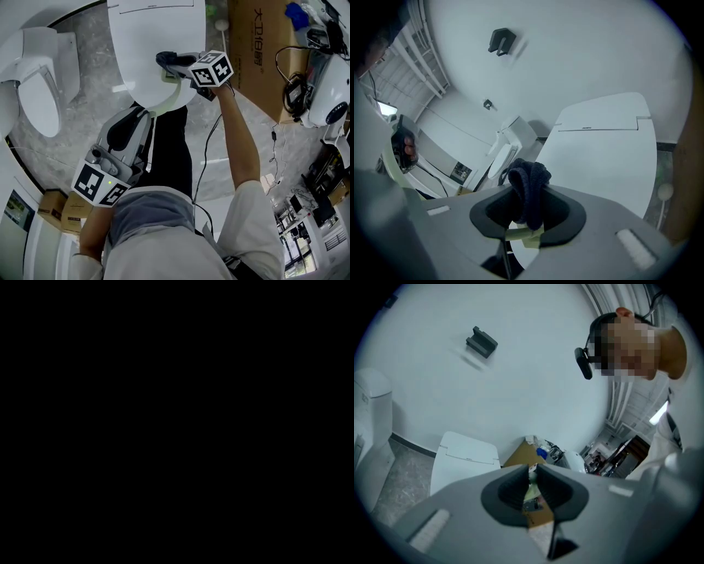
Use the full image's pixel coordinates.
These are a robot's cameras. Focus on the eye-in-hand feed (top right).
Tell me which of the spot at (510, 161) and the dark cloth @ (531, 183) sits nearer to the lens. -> The dark cloth @ (531, 183) sits closer.
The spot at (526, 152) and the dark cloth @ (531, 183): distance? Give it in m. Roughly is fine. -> About 0.80 meters, straight-line.
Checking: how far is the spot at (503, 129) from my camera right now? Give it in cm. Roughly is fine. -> It's roughly 100 centimeters from the lens.
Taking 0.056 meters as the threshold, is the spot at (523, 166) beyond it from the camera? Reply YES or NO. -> YES.
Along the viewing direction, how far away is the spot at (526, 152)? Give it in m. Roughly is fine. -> Roughly 0.89 meters.
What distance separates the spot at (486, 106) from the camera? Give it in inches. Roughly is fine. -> I'd say 52 inches.
